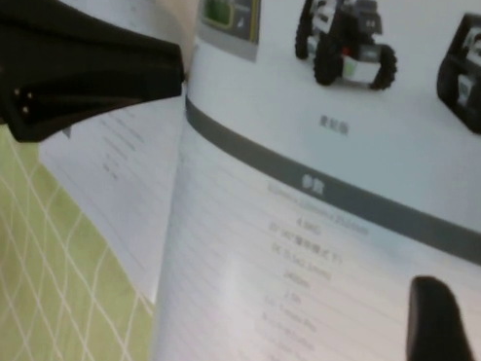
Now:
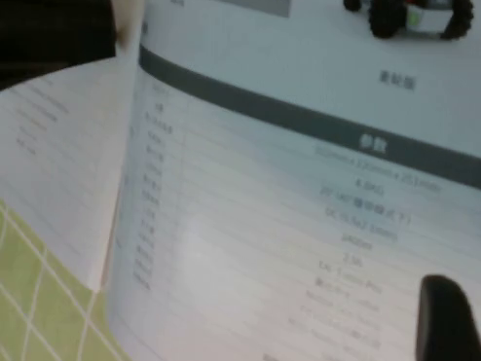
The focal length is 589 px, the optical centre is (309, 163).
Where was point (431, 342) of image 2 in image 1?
on the gripper
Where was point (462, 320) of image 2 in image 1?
on the gripper
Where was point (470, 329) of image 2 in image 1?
on the gripper
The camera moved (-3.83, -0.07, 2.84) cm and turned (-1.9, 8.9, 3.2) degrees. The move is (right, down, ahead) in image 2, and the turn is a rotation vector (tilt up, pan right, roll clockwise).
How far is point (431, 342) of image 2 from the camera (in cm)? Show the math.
Same point in image 1: it moves with the camera, so can't triangulate
Depth by eye ≈ 8.8 cm
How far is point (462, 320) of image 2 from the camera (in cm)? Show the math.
Same point in image 1: it moves with the camera, so can't triangulate
Depth by eye ≈ 9.5 cm
